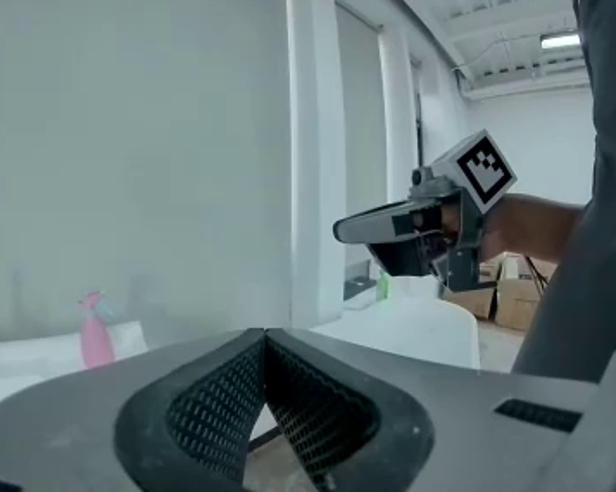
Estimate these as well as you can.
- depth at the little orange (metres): Little orange not visible.
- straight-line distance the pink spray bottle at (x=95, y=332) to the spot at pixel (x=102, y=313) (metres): 0.052
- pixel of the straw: No straw visible.
